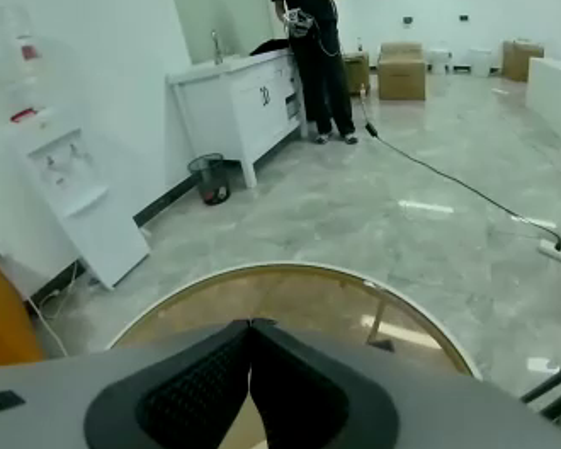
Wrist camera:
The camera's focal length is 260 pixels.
Q1. What's the spatial distance between the point at 201,228 and the point at 72,170 in meters?
A1. About 0.74m.

Q2. Please tell me the depth of the point at 201,228 as seen from the camera. (in meters)
A2. About 1.41m.

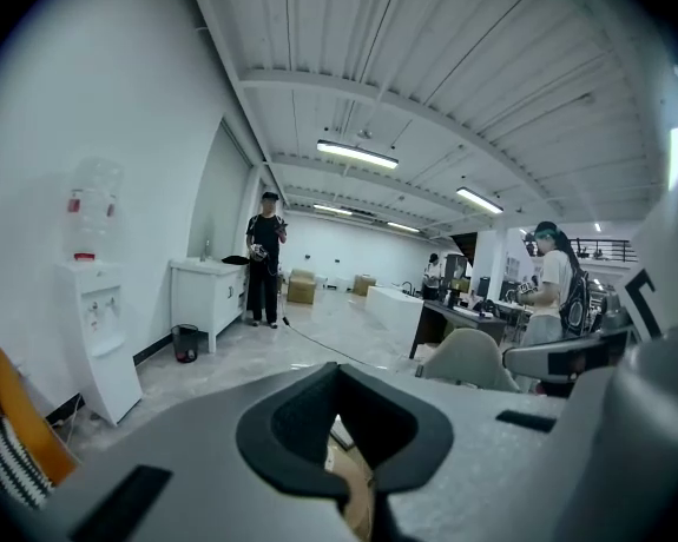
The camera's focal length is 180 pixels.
Q3. What's the spatial distance between the point at 178,341 and the point at 316,230 in meters?
A3. About 4.00m.

Q4. Please tell me the depth of the point at 323,284 as seen from the camera. (in meters)
A4. About 4.75m.

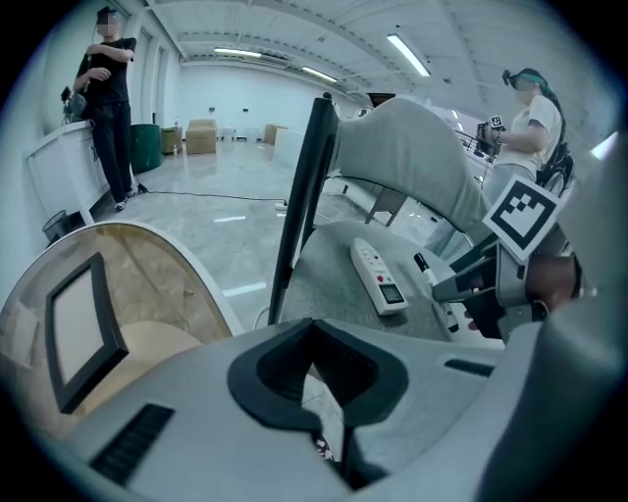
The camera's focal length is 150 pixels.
Q5. What's the spatial distance between the point at 369,218 and the point at 388,234 in meters?
A5. About 0.89m.

Q6. Please tell me the depth of the point at 388,234 as seen from the camera. (in meters)
A6. About 0.35m.

